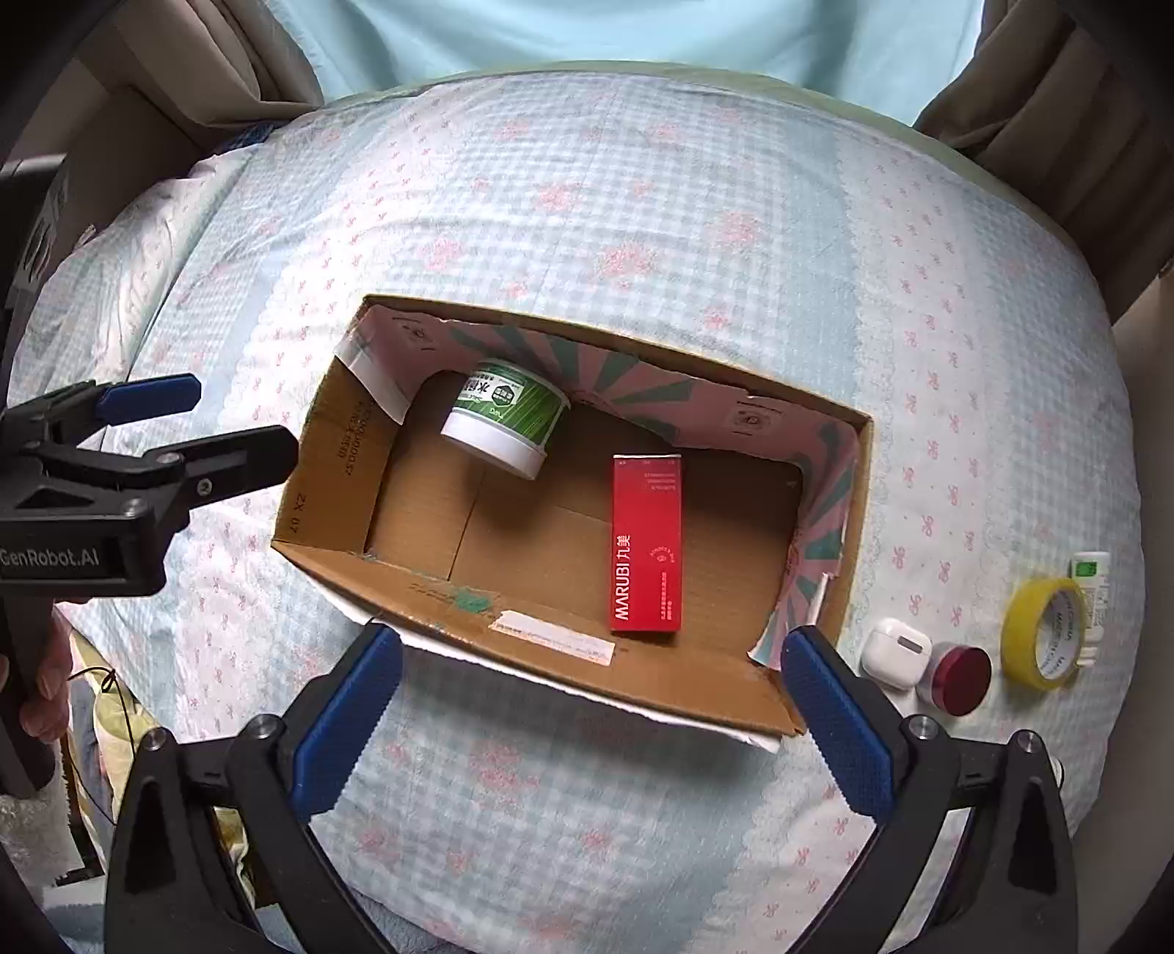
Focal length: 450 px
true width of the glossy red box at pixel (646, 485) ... 0.04 m.
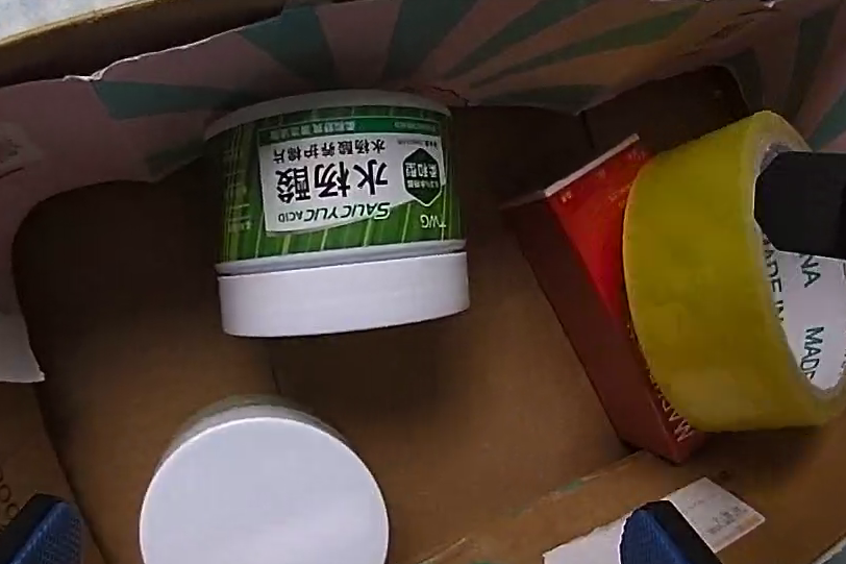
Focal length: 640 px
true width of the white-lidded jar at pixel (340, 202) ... 0.06 m.
